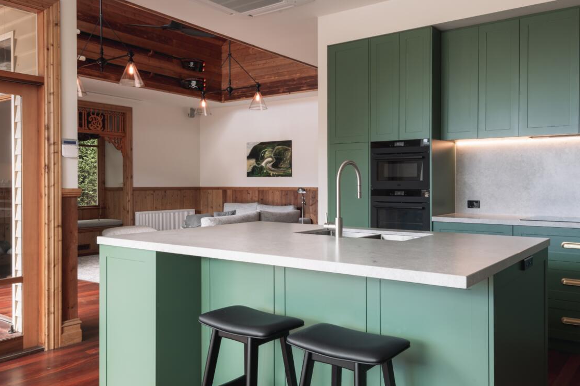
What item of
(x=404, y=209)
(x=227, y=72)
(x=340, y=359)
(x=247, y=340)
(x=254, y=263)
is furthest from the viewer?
(x=227, y=72)

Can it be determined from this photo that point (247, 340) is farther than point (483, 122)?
No

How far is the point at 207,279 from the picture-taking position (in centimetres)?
249

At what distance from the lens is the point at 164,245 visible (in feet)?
7.39

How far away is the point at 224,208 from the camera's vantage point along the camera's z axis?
9.60m

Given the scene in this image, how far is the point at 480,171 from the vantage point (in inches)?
164

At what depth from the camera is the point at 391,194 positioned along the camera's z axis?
4188 millimetres

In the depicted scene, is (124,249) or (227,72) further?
(227,72)

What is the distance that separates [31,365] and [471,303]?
2.93 m

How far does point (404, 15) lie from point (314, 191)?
14.8 ft

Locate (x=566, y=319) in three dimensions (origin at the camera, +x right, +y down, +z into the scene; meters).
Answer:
(1.93, 0.88, 3.22)

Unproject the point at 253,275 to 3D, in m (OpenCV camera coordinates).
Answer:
(-0.17, 0.38, 2.29)

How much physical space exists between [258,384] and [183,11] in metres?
3.49

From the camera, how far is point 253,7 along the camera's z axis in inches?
164

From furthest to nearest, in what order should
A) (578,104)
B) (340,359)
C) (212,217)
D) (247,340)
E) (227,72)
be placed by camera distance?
1. (227,72)
2. (212,217)
3. (578,104)
4. (247,340)
5. (340,359)

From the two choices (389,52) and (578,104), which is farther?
(389,52)

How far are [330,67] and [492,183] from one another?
1829mm

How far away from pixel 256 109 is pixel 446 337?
20.1 ft

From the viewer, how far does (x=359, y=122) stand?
438 cm

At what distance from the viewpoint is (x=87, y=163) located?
9.50 meters

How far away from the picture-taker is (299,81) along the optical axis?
311 inches

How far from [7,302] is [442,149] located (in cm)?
348

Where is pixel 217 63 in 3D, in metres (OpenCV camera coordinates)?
(-1.34, -2.44, 9.29)
